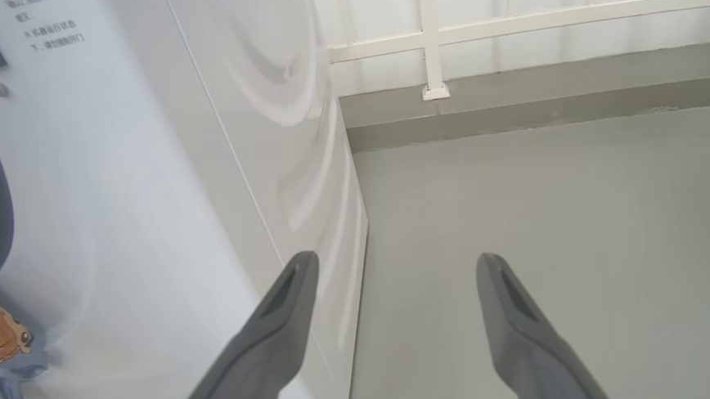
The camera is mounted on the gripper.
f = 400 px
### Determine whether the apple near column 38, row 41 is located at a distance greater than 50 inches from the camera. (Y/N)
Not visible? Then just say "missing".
missing

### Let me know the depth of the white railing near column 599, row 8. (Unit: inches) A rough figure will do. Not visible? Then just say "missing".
38

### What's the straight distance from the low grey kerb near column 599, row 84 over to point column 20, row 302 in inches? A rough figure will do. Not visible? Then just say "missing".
46

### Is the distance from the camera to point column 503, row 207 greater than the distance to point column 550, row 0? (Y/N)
N

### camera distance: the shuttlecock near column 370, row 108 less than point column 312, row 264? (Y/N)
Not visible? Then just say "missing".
missing

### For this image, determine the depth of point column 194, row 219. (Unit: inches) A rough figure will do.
10

